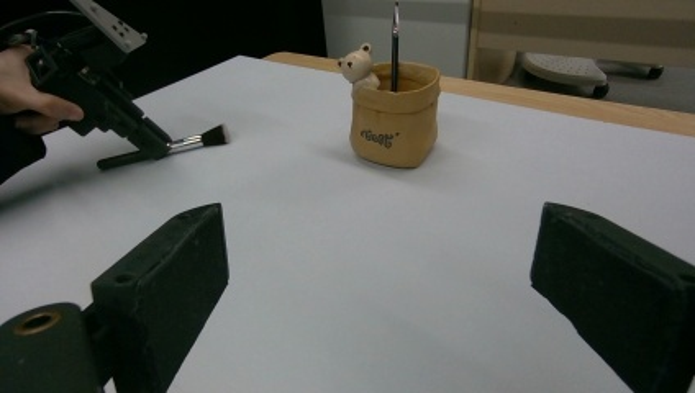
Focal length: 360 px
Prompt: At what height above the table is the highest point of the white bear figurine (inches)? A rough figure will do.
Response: 4

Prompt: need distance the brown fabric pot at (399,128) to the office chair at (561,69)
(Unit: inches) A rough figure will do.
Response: 69

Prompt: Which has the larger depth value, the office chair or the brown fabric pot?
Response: office chair

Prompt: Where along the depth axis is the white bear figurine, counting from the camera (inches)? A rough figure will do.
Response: 12

